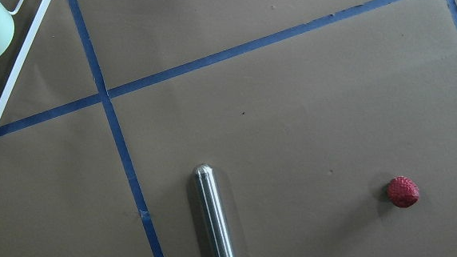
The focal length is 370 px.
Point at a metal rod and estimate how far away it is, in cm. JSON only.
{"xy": [204, 174], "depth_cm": 38.6}
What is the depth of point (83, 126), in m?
0.40
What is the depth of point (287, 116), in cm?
40.6
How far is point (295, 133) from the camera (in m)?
0.41
